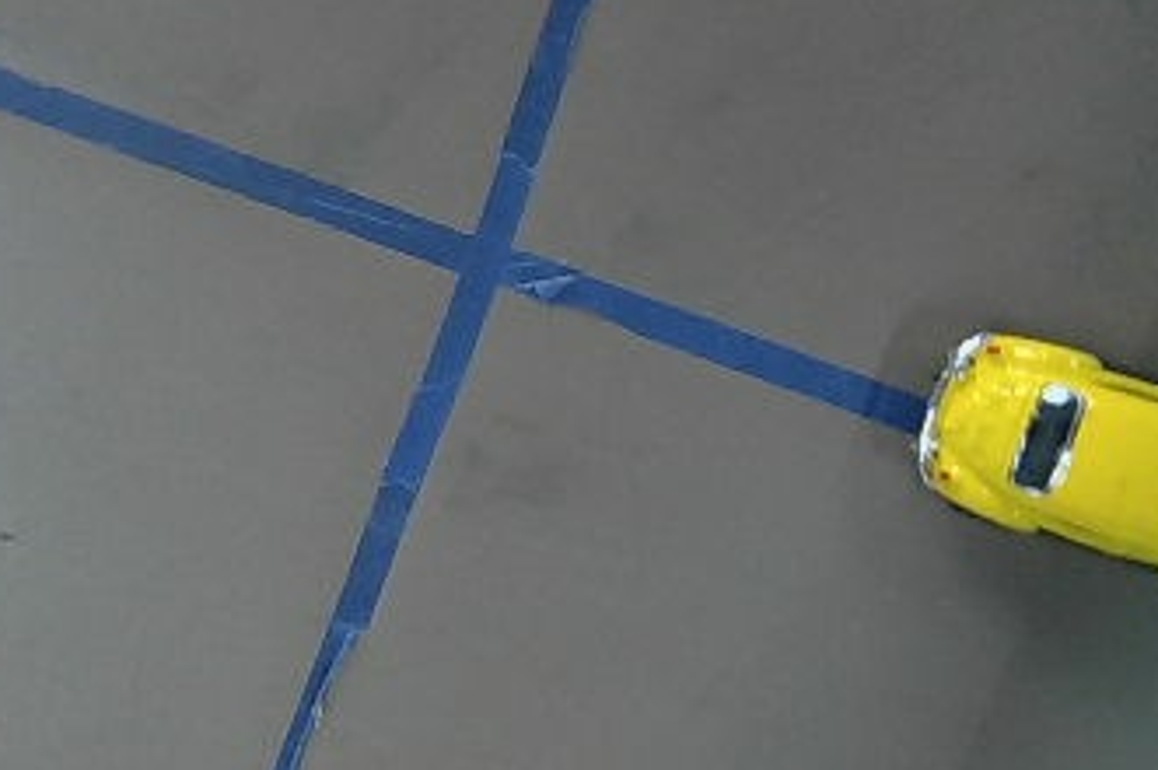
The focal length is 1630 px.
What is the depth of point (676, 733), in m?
0.443
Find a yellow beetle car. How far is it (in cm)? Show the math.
Pixel: (1047, 442)
Opposite edges: (1102, 550), (1156, 387)
Span in the image = sqrt((1156 - 1102)^2 + (550 - 387)^2) = 172 px
Actual span ≈ 4.1 cm
Distance = focal length * actual span / span in the image = 1630 * 4.1 / 172 = 38.9 cm
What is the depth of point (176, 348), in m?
0.419
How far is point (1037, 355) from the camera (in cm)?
40.4
